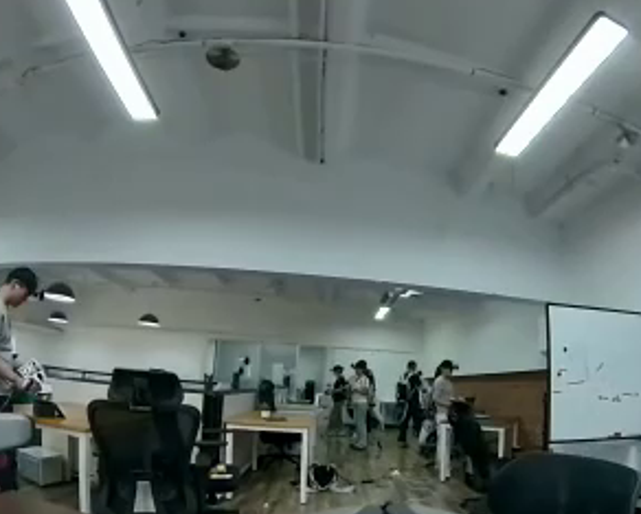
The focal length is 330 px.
Prompt: Camera distance of the surface at (358,240)?
Response: 10.5 ft

Prompt: Relative to the surface at (574,269), how far back does the surface at (317,370) sit?
Response: 6.9 ft

Prompt: Along the viewing direction, how far away is the surface at (235,168)?
Response: 11.4 ft

Prompt: Along the optical axis, what's the offset from the surface at (639,185) to the surface at (396,345)?
Response: 9.5 ft

Prompt: What's the distance from my viewpoint to the surface at (266,260)?
Response: 10.3 ft

Prompt: Quick check: how far is the surface at (396,345) from the surface at (317,370)?
Response: 4.3 ft

